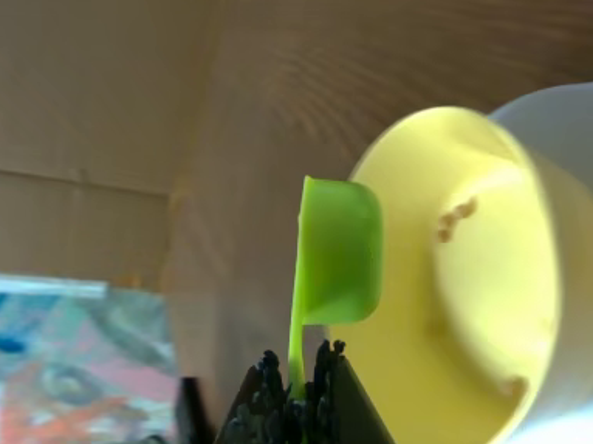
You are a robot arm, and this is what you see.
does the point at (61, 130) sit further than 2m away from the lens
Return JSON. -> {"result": false}
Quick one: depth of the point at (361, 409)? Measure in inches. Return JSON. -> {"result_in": 2.7}
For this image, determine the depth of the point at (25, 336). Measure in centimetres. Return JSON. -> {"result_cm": 97.8}
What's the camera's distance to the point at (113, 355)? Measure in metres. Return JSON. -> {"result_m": 1.061}
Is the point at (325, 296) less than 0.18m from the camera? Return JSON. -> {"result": true}
